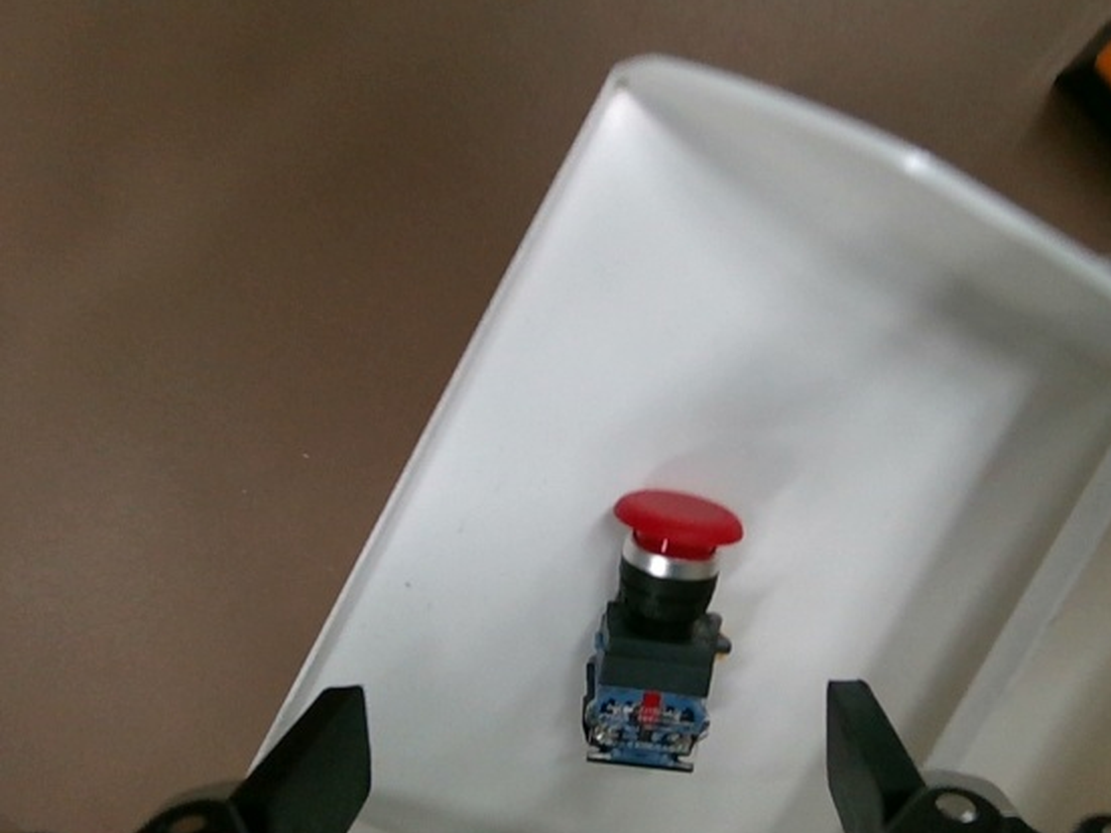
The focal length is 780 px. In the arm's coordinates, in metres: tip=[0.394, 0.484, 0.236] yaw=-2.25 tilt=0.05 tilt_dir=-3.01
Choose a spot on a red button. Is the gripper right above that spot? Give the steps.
Red button: pixel (662, 618)
Where the gripper would land: (603, 558)
Error right in the picture: about 0.017 m
Error up in the picture: about -0.012 m
Picture right, in the arm's axes = (cos(yaw), sin(yaw)) = (cos(-2.25), sin(-2.25)) = (-0.628, -0.778)
Picture up, in the arm's axes = (-sin(yaw), cos(yaw)) = (0.778, -0.628)
Move = error right * picture right + error up * picture up = 0.017 * (-0.628, -0.778) + (-0.012) * (0.778, -0.628) = (-0.020, -0.006) m
New position = tip + move = (0.394, 0.484) + (-0.020, -0.006) = (0.374, 0.478) m
Distance to move = sqrt((-0.020)^2 + (-0.006)^2) = 0.021 m
Lined up (within 0.02 m)? 0.021 >= 0.02, so no
